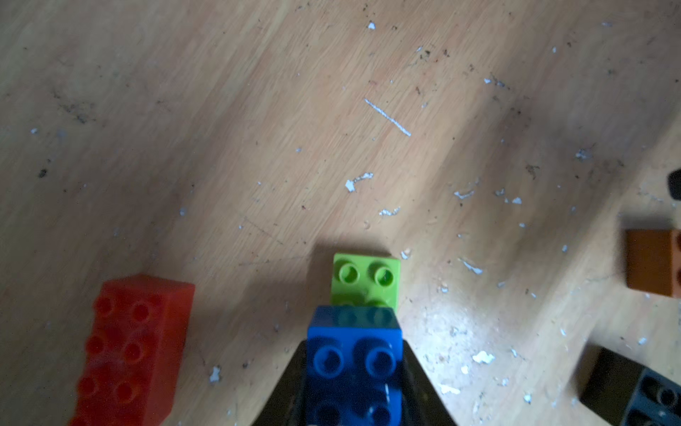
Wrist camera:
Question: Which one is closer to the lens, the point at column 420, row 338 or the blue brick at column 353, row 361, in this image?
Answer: The blue brick at column 353, row 361.

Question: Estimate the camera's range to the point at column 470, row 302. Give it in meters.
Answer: 0.131 m from the camera.

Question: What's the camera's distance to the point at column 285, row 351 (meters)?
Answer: Looks like 0.125 m.

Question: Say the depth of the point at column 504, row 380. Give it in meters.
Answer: Its depth is about 0.130 m.

